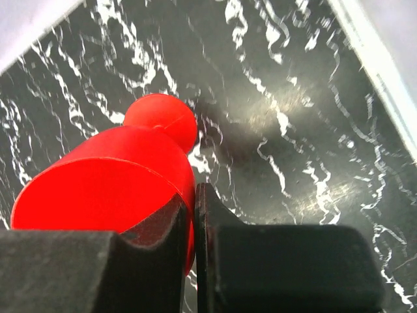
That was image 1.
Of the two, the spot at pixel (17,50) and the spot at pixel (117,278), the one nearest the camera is the spot at pixel (117,278).
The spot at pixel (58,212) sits 15.0cm from the camera.
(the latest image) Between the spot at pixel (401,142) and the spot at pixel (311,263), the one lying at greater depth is the spot at pixel (401,142).
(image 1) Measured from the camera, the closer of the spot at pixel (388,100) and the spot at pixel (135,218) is the spot at pixel (135,218).
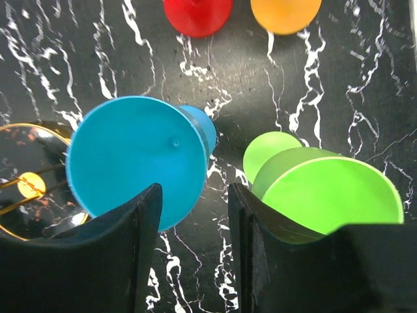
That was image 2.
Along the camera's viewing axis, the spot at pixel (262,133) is 30.2cm out.
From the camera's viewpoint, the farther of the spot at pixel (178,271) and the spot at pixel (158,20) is the spot at pixel (178,271).
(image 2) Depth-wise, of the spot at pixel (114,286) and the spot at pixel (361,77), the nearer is the spot at pixel (114,286).
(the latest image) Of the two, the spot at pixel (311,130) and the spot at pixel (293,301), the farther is the spot at pixel (311,130).
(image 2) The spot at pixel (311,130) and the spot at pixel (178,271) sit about 25.2cm from each other.
